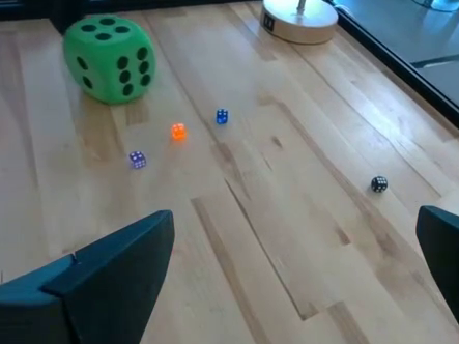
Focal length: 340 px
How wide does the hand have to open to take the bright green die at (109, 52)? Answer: ~9.7 cm
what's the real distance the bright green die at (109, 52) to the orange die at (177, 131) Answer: ~11.2 cm
